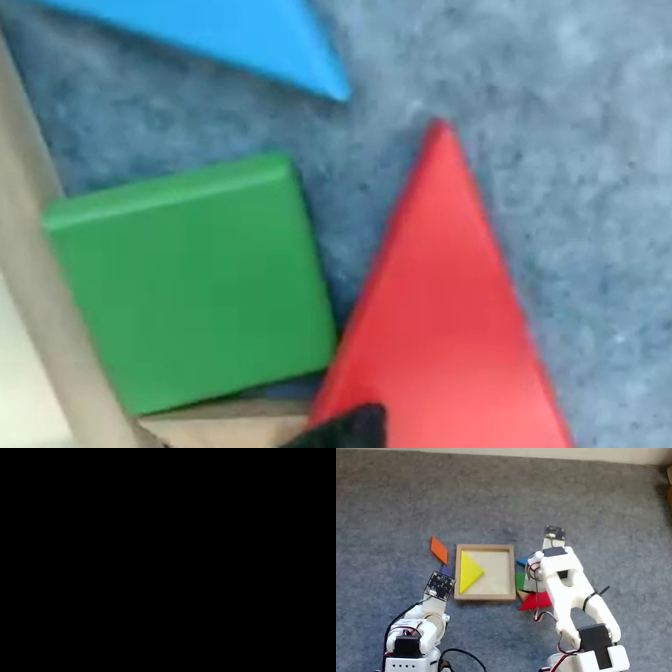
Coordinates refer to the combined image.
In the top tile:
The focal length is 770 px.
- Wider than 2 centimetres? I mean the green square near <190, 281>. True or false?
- True.
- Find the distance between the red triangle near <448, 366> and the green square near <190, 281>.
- 4.1 centimetres.
